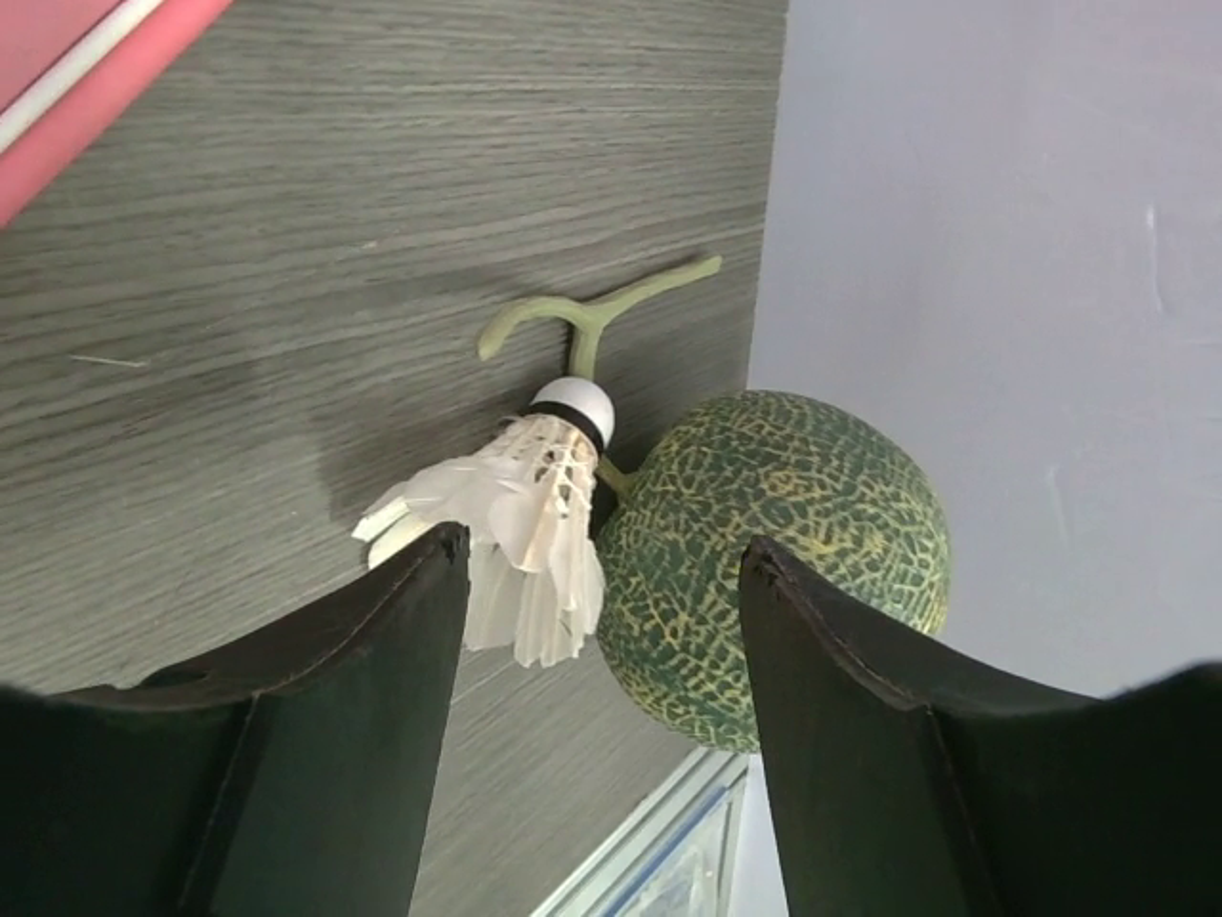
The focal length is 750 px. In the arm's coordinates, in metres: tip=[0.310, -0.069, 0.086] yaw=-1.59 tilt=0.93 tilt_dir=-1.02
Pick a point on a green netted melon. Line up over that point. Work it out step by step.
Green netted melon: at (760, 463)
Where the gripper would land: (379, 441)
Gap right in the picture ≈ 0.080 m
Gap up in the picture ≈ -0.012 m
Picture right, in the arm's axes = (cos(yaw), sin(yaw)) = (cos(-1.59), sin(-1.59)) = (-0.019, -1.000)
Picture up, in the arm's axes = (-sin(yaw), cos(yaw)) = (1.000, -0.019)
Move = gap right · picture right + gap up · picture up = 0.080 · (-0.019, -1.000) + (-0.012) · (1.000, -0.019) = (-0.014, -0.080) m
Target = tip + move = (0.310, -0.069) + (-0.014, -0.080) = (0.296, -0.149) m
Length of the move = √((-0.014)² + (-0.080)²) = 0.081 m
Lined up already (within 0.02 m)? 0.081 ≥ 0.02, so no
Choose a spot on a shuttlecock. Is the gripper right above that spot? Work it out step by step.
Shuttlecock: at (524, 491)
Where the gripper would land: (379, 441)
Gap right in the picture ≈ 0.015 m
Gap up in the picture ≈ -0.007 m
Picture right, in the arm's axes = (cos(yaw), sin(yaw)) = (cos(-1.59), sin(-1.59)) = (-0.019, -1.000)
Picture up, in the arm's axes = (-sin(yaw), cos(yaw)) = (1.000, -0.019)
Move = gap right · picture right + gap up · picture up = 0.015 · (-0.019, -1.000) + (-0.007) · (1.000, -0.019) = (-0.007, -0.015) m
Target = tip + move = (0.310, -0.069) + (-0.007, -0.015) = (0.303, -0.084) m
Length of the move = √((-0.007)² + (-0.015)²) = 0.017 m
Lined up (within 0.02 m)? 0.017 < 0.02, so yes
